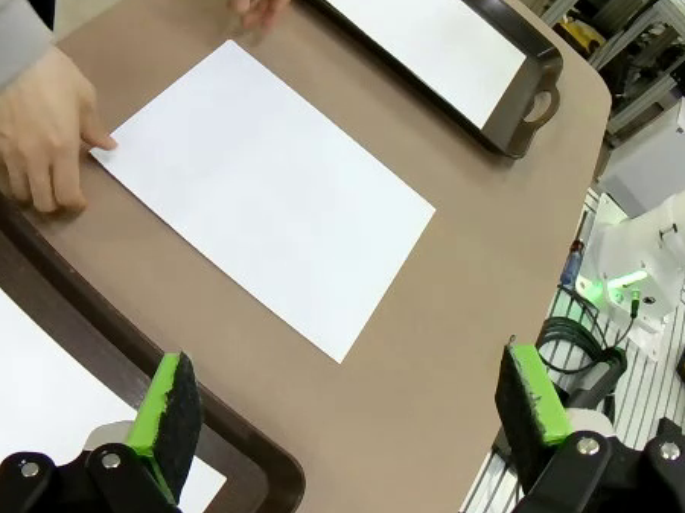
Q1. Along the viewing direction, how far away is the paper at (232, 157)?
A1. 52.7 cm.

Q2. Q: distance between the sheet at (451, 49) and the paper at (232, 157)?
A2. 37.0 cm.

